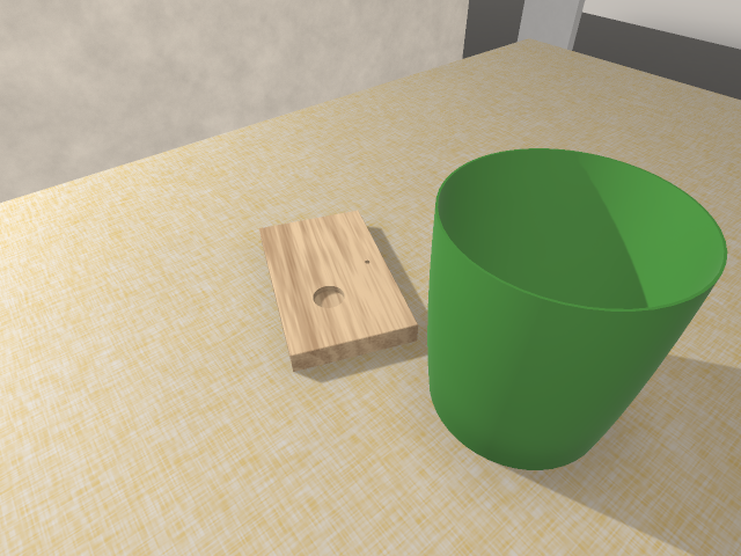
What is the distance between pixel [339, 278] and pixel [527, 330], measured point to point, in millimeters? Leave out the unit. 215
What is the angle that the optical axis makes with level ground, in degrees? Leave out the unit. 42
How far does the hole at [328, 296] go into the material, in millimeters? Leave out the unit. 6
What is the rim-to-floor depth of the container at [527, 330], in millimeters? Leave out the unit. 148
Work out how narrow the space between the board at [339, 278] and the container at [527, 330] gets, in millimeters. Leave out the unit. 17
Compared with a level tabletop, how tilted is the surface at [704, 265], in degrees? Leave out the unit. 90
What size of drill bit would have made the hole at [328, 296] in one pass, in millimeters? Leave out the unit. 25
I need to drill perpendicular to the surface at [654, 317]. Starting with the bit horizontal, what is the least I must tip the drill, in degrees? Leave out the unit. 0
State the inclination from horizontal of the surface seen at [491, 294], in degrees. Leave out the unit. 90
